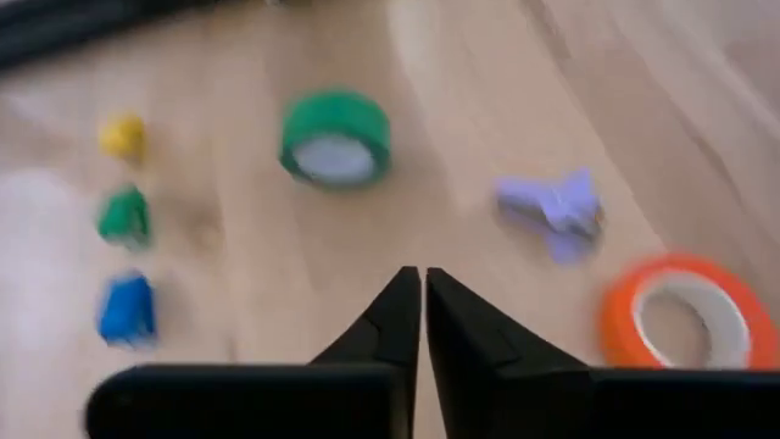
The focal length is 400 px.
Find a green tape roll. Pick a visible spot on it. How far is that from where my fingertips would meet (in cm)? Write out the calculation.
Where the fingertips would meet: at (425, 286), depth ≈ 10.9 cm
Green tape roll: at (335, 138), depth ≈ 20.0 cm
Forward = object depth − fingertip depth = 20.0 − 10.9 = 9.1 cm
Right of the fingertips ≈ -3.7 cm
Down from the fingertips ≈ -5.9 cm
Distance = √(forward² + right² + down²) = √(9.1² + (-3.7)² + (-5.9)²) = 11.5 cm
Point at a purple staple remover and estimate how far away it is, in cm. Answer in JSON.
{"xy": [555, 207], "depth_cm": 18.5}
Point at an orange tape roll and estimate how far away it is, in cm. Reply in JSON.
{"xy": [677, 315], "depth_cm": 19.1}
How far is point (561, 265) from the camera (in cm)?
20.8
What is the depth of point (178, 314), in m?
0.23
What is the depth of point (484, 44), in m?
0.27
